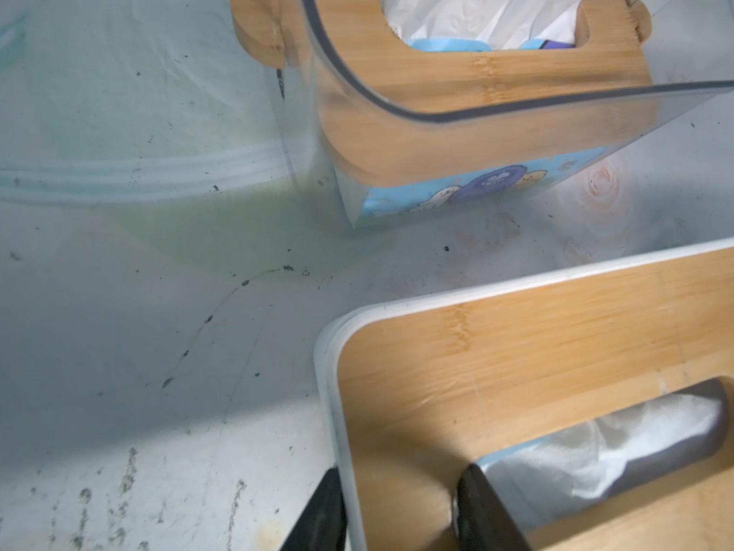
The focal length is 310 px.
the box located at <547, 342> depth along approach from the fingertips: 1.8 centimetres
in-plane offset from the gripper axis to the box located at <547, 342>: 4.5 centimetres right / 3.1 centimetres up
